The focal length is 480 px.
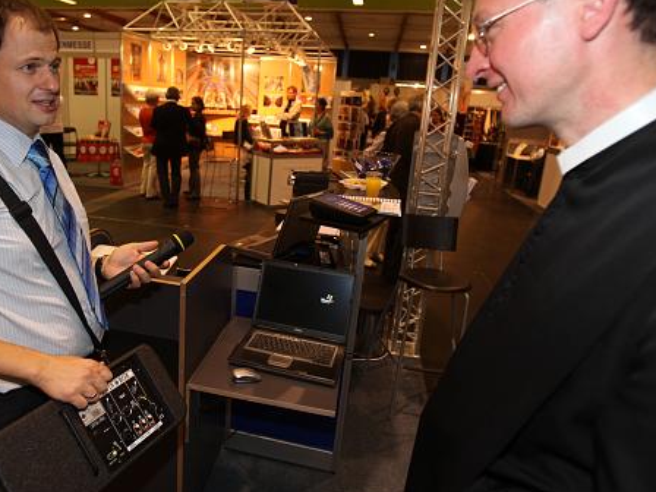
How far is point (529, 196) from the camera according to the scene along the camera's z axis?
10.1 m

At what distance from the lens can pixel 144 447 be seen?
992 mm

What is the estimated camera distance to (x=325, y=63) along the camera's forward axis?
12.0 m

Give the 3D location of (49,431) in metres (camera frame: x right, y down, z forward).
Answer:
(-0.50, 0.33, 0.81)

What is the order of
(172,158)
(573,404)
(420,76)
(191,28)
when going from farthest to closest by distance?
(420,76) → (191,28) → (172,158) → (573,404)

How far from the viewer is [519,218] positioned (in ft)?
28.2

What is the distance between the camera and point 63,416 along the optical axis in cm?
85

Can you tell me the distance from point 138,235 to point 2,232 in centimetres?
501

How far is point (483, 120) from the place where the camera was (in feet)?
46.8

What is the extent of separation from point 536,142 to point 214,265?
950cm

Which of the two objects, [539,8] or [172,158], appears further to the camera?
[172,158]

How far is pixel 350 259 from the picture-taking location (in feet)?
8.00

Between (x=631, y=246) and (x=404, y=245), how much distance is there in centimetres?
260

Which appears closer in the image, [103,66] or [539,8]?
[539,8]

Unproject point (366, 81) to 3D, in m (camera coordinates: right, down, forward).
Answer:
(1.44, -6.65, 19.41)

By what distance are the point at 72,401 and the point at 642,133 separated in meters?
1.02

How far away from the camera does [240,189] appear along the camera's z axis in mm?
8495

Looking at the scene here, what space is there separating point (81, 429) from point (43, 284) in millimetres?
362

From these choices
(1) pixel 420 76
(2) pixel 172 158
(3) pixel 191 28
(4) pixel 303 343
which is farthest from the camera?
(1) pixel 420 76

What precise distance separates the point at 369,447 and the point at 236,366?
48.4 inches

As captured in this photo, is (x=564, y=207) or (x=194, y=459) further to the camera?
(x=194, y=459)

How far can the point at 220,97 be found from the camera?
39.4 ft

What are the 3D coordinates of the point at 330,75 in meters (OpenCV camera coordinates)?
(-0.01, -4.31, 12.01)
